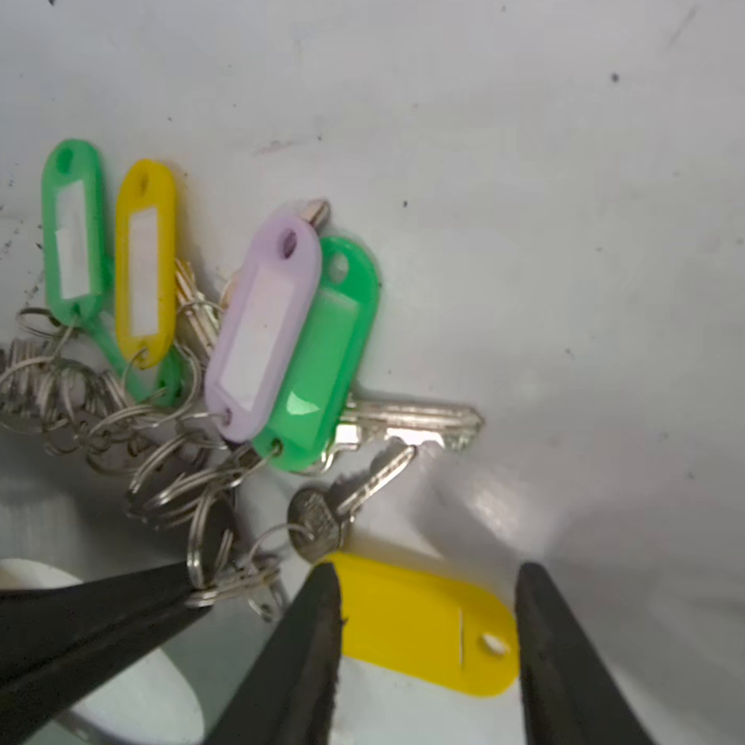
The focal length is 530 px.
Q: Tell me whether the yellow tag at <424, 626> is left or right of the lilac tag at <262, 320> in the image.
[a] left
[b] right
A: [b] right
Q: Could you check if the green-tagged key at <294, 439> is to the left or right of the yellow tag at <424, 626> in this image?
[a] right
[b] left
A: [b] left
Q: To drag the yellow tag at <424, 626> across to the silver key at <320, 511>, does it go up or down in the image?
[a] down
[b] up
A: [b] up
Q: Tell me if the silver key at <320, 511> is up or down from the lilac tag at <262, 320> in this photo.
[a] down
[b] up
A: [a] down
